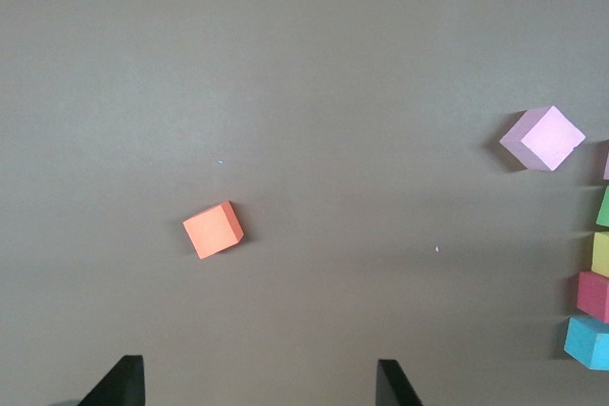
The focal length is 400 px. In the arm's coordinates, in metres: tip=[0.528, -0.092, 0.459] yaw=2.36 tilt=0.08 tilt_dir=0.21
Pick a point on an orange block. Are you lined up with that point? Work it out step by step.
Orange block: pixel (213, 230)
Going straight down, the gripper lands at: (292, 223)
Gap right in the picture ≈ -0.110 m
Gap up in the picture ≈ 0.000 m
Picture right, in the arm's axes = (cos(yaw), sin(yaw)) = (cos(2.36), sin(2.36)) = (-0.710, 0.704)
Picture up, in the arm's axes = (-sin(yaw), cos(yaw)) = (-0.704, -0.710)
Move = gap right × picture right + gap up × picture up = -0.110 × (-0.710, 0.704) + 0.000 × (-0.704, -0.710) = (0.078, -0.077) m
Target = tip + move = (0.528, -0.092) + (0.078, -0.077) = (0.606, -0.169) m
Distance to move = √(0.078² + (-0.077)²) = 0.110 m
Lined up (within 0.02 m)? 0.110 ≥ 0.02, so no
